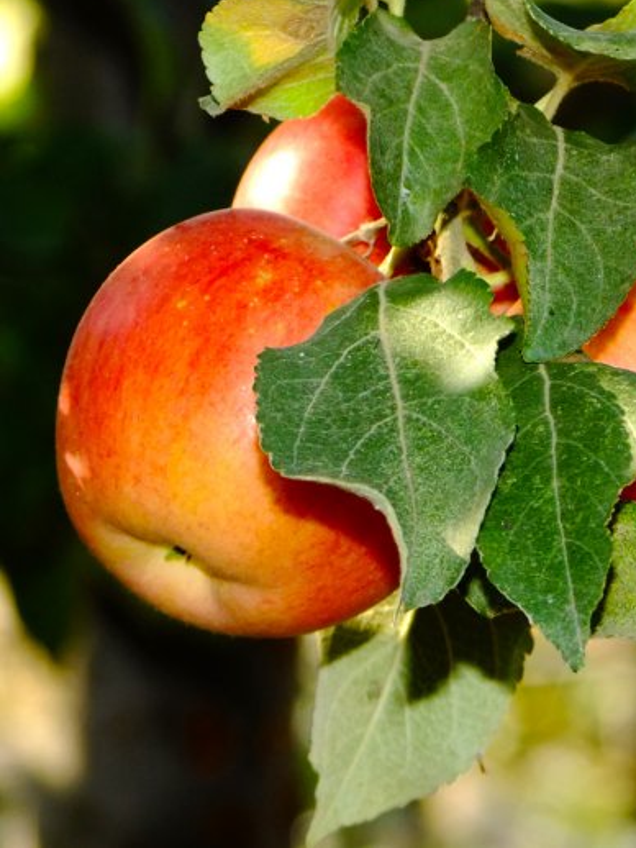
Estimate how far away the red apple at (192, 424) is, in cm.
82.2
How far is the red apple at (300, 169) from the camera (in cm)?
87.8
